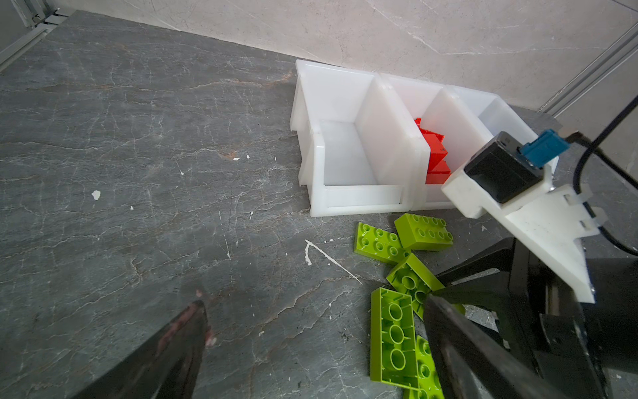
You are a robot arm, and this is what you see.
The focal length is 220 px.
fingers to the white scratch at 309,244 forward along the gripper's axis (mm) = 123
lateral gap from the fingertips to the white scratch at 309,244 (mm; positive means right) = -8
